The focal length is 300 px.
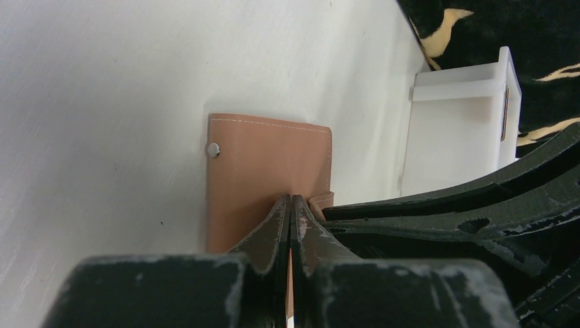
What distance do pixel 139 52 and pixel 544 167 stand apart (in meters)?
0.154

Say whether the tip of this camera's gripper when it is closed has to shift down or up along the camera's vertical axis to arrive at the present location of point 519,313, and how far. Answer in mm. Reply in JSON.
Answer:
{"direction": "down", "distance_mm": 27}

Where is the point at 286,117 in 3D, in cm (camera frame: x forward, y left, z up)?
(16.8, 0.4, 2.7)

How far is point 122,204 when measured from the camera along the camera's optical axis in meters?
0.108

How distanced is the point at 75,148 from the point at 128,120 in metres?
0.019

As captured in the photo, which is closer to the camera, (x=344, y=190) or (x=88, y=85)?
(x=88, y=85)

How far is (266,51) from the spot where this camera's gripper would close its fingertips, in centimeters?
7.9

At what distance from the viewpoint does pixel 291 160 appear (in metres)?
0.152

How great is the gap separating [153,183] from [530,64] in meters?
0.409

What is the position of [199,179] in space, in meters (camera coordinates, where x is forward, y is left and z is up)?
(0.130, 0.042, -0.006)

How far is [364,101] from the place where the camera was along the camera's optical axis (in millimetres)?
230

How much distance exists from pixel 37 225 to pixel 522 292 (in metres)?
0.152

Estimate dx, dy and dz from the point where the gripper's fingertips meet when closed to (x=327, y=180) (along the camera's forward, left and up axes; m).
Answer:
(0.030, -0.022, 0.009)

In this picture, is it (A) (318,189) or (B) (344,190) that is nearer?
(A) (318,189)

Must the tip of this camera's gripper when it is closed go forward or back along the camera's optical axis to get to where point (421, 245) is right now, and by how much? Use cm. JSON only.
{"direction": "back", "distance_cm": 3.7}

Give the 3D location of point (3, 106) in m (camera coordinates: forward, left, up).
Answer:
(0.083, 0.083, 0.017)

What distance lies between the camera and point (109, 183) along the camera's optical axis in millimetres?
105

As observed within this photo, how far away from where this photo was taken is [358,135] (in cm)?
22.6

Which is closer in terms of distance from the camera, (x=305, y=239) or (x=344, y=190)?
(x=305, y=239)

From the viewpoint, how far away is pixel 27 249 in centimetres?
8.9

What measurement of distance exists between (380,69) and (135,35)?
192 millimetres

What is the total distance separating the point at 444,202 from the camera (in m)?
0.126

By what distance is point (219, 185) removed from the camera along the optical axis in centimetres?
12.9

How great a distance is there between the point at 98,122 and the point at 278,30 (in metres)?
0.101

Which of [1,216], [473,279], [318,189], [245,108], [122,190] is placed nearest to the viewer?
[473,279]

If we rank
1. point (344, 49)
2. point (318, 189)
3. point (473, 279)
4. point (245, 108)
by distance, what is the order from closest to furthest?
point (473, 279)
point (245, 108)
point (318, 189)
point (344, 49)

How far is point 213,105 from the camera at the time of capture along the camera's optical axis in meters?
0.133
